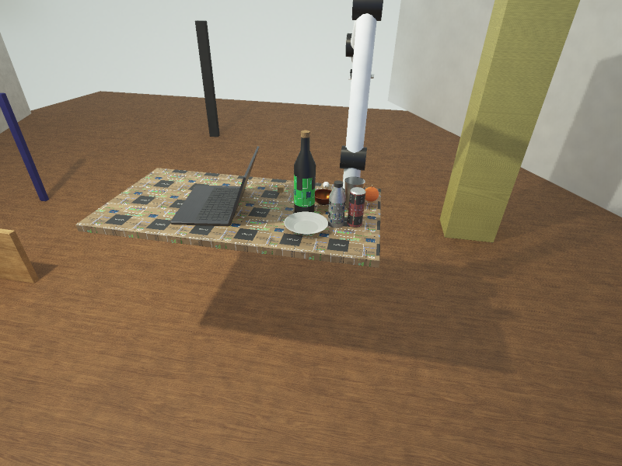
depth at the laptop @ <212, 203>: 134 cm
camera depth of the spot at pixel <279, 190>: 146 cm
nearer item, the spot at pixel <616, 340> vs the spot at pixel <218, 196>: The spot at pixel <218, 196>
depth reading for the plate @ <305, 223>: 125 cm
the bottle @ <304, 177> depth estimate: 122 cm
closer to viewer the spot at pixel <581, 339> vs the spot at pixel <220, 204>: The spot at pixel <220, 204>
the spot at pixel <152, 383> depth (from camera): 141 cm
the spot at pixel <308, 132> distance to camera: 116 cm
